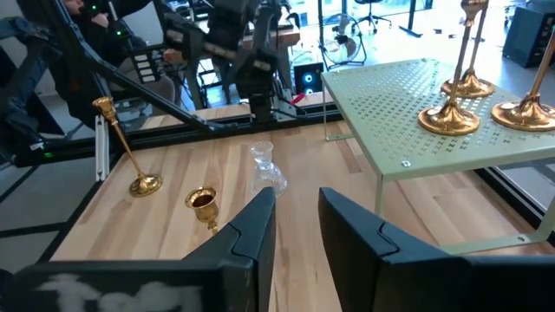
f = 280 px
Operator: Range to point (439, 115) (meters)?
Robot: 0.341 meters.
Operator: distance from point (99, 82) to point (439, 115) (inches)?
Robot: 25.6 inches.
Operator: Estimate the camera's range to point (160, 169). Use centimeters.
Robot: 62.5 centimeters.
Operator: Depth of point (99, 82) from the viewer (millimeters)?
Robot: 607 millimeters.
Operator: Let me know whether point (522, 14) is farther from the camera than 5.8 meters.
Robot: No.
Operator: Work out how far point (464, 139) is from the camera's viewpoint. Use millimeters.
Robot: 319 millimeters.
